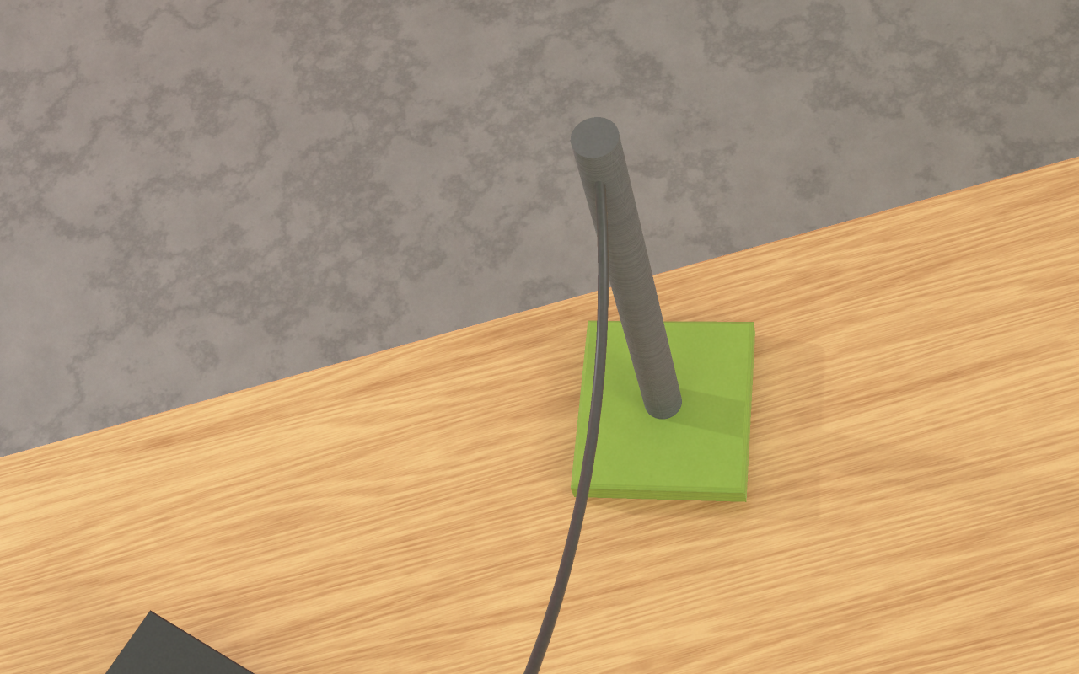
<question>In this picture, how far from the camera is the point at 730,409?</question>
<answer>About 85.2 cm</answer>
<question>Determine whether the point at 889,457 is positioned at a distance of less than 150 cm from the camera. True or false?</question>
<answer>True</answer>
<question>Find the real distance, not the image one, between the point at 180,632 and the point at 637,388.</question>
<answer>About 25.2 cm</answer>
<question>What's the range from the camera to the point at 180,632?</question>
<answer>About 82.0 cm</answer>
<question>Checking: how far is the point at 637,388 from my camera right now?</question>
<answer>About 86.7 cm</answer>
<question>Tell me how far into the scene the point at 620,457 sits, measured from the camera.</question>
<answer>About 85.0 cm</answer>
